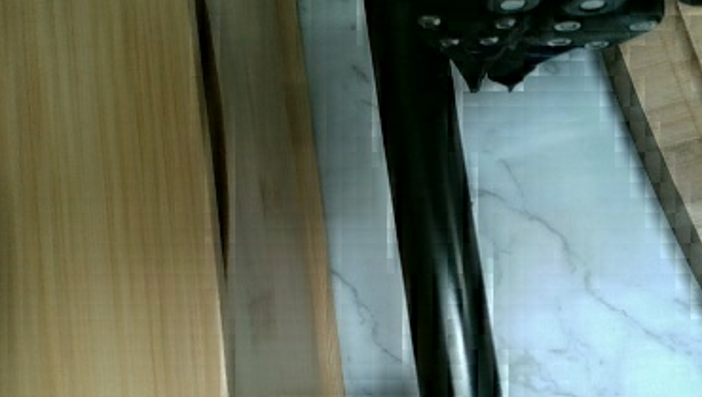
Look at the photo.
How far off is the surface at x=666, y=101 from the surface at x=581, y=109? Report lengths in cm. 2.9
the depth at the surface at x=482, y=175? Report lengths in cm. 22.6
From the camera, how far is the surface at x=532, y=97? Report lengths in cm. 22.6
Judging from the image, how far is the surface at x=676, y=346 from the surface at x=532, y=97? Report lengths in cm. 10.5
